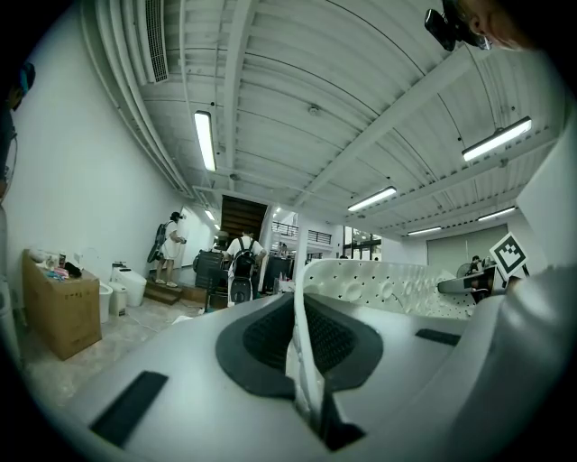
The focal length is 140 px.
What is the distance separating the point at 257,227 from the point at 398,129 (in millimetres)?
3869

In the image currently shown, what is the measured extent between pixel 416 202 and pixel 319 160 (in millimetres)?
2701

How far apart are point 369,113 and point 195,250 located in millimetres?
6238

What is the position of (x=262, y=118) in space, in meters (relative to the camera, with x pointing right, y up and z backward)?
(-0.357, 1.384, -1.432)

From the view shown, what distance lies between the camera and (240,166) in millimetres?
2445

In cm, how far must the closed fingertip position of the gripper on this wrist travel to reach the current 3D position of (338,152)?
220.4

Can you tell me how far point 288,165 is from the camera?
2.31 metres

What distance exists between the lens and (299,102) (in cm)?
118.5

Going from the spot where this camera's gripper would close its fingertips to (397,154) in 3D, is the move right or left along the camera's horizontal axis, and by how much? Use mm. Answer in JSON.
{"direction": "right", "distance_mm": 1552}

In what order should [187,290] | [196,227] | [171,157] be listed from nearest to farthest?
[171,157]
[187,290]
[196,227]

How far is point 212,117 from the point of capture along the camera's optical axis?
1362mm

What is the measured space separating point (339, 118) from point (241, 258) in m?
2.23

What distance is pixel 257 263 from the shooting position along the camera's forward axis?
2.02 metres

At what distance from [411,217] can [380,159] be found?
9.518 feet

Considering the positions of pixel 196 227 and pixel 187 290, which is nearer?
pixel 187 290

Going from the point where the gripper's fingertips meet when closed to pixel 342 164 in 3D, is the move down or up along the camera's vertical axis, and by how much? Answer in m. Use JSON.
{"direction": "up", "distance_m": 0.992}

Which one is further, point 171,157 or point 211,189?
point 211,189

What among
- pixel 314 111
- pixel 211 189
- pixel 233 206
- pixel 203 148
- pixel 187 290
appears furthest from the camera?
pixel 233 206

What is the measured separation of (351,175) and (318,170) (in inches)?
23.80

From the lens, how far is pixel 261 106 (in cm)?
127.2

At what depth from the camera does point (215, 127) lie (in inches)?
60.28

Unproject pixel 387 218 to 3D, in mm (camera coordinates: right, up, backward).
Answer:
(3074, 283, -3810)

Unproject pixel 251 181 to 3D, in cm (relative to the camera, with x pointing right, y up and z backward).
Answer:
(-91.3, 105.2, -295.5)

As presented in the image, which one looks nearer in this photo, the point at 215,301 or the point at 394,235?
the point at 215,301

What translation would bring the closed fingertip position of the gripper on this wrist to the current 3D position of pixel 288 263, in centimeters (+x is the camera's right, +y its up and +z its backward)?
(-5.9, -86.7, -326.3)

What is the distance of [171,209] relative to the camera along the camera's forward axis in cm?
281.7

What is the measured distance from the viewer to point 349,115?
122.5cm
